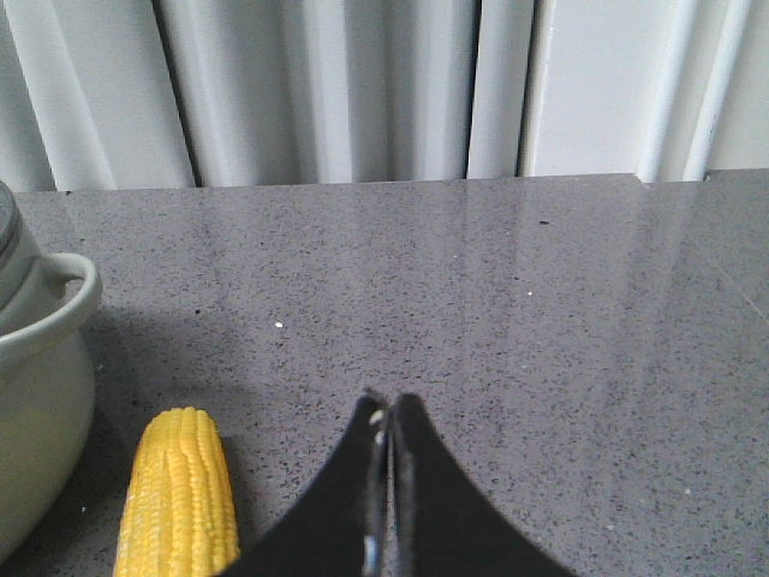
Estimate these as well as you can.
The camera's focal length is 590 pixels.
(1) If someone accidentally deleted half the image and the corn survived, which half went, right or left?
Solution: right
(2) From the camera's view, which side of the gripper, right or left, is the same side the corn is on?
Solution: left
